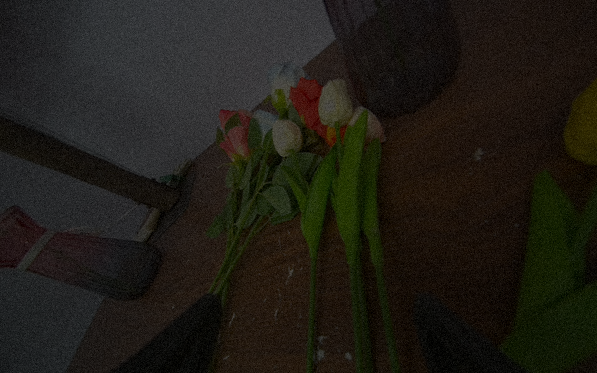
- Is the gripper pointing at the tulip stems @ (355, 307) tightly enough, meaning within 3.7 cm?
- no
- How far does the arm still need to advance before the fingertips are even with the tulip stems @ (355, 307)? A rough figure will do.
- about 4 cm
